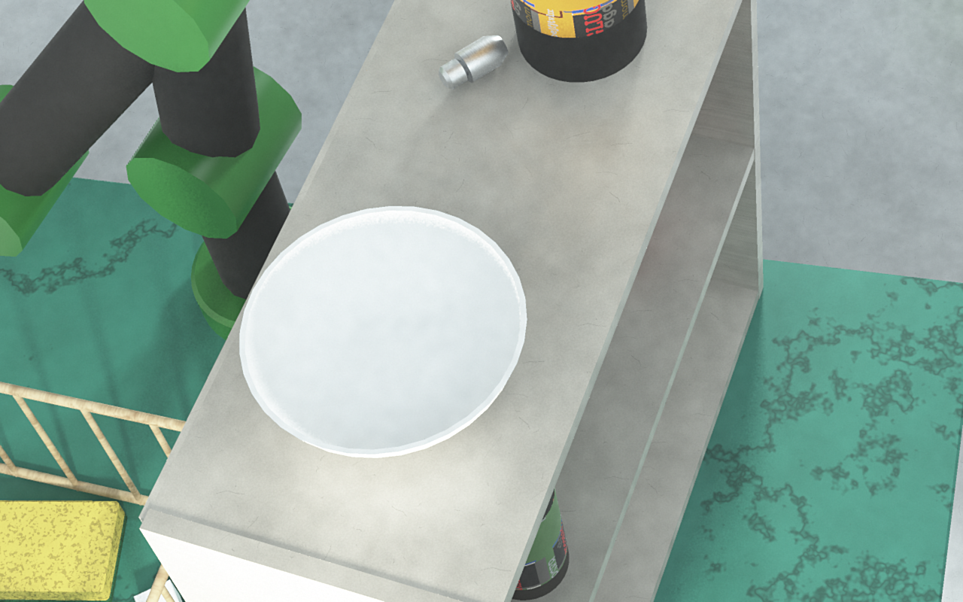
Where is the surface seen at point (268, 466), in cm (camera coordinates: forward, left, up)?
(102.4, 11.0, -8.6)

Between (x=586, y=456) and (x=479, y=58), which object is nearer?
(x=479, y=58)

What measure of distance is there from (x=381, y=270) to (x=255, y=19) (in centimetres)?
172.1

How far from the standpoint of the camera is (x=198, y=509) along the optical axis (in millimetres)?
1016

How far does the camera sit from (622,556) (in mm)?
1357

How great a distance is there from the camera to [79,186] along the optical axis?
5.282 ft

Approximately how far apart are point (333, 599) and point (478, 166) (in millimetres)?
263

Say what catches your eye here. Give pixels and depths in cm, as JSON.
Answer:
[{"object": "bowl", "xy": [383, 331], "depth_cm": 105.5}]

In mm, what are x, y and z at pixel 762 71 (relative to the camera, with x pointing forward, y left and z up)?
(2559, -364, 297)

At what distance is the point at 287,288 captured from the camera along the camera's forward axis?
3.438 ft

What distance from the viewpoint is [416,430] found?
101.5cm

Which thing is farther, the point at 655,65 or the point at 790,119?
the point at 790,119

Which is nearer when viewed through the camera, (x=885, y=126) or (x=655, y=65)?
(x=655, y=65)

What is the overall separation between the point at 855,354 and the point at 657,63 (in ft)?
1.265

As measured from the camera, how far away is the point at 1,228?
1.436m

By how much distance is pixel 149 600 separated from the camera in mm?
1233

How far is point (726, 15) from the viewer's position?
114.5cm

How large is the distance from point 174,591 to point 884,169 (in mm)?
1345
